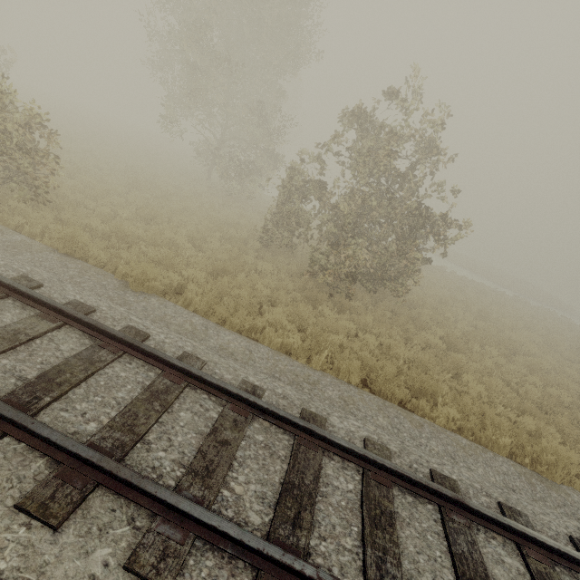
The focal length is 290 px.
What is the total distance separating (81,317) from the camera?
427cm

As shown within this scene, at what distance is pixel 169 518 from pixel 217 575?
608 millimetres

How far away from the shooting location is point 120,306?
5.39 metres

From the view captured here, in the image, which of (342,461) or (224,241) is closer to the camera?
(342,461)

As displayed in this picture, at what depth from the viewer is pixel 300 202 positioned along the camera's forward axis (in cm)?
1205

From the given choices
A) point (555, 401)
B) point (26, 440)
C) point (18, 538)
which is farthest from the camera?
point (555, 401)

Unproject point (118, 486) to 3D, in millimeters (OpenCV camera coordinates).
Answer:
(-1608, 1837, 2715)

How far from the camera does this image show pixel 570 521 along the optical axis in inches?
179

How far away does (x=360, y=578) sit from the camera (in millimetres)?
2809

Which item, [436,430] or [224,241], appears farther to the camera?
[224,241]

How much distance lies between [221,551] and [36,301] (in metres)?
4.28

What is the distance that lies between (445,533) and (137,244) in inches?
379

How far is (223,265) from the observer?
8.66 meters

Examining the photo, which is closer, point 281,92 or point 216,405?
point 216,405

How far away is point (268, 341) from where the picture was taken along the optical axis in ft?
21.0

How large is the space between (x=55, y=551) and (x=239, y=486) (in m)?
1.58

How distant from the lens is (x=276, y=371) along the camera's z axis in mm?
5367

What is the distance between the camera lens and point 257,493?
3182 mm

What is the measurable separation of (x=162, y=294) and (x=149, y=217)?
16.9 feet

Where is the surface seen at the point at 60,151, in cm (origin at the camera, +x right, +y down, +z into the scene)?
(-1151, -693, 1453)

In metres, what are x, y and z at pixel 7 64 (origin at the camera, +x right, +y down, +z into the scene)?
(-16.23, -12.95, 16.67)

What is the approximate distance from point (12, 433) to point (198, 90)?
18927mm

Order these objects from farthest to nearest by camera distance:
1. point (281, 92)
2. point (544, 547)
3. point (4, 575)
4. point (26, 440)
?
point (281, 92) → point (544, 547) → point (26, 440) → point (4, 575)
